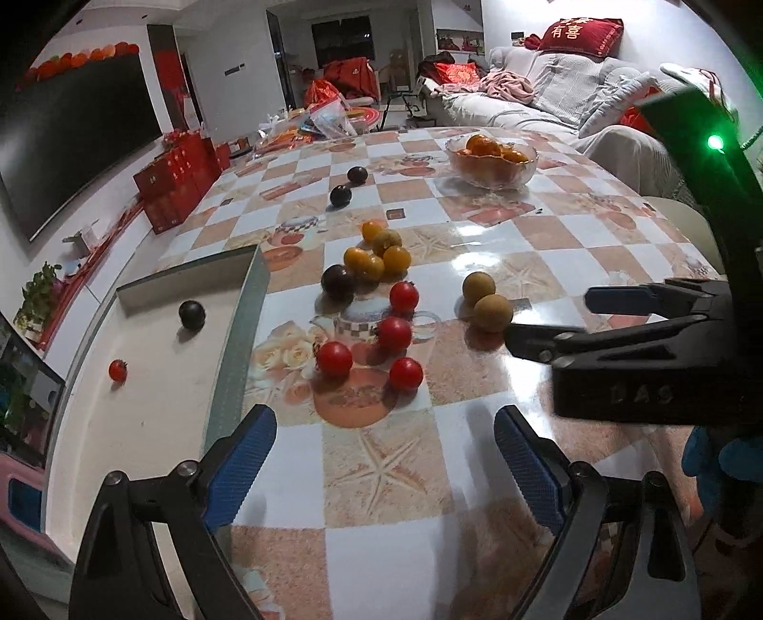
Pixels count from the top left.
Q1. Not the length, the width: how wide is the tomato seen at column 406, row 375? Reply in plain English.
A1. 2.0cm

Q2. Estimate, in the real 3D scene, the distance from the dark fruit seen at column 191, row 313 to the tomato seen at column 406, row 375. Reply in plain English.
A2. It comes to 18.3cm.

